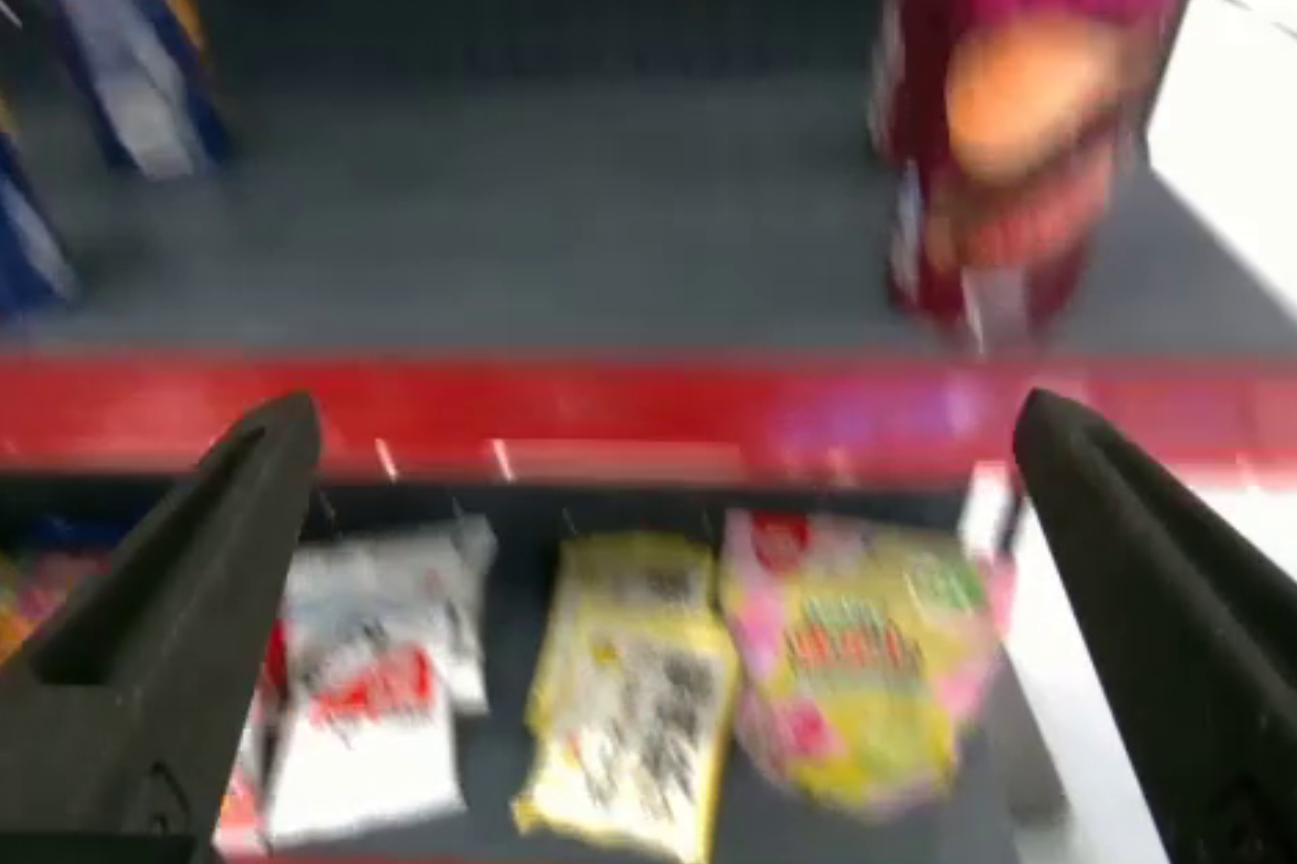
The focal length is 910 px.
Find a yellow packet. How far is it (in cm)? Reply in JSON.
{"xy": [636, 738], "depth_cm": 65.7}
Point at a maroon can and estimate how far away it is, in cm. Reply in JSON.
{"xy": [1022, 40], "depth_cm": 25.6}
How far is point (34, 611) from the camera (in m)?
0.764
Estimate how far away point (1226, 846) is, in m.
0.082
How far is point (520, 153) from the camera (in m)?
0.481
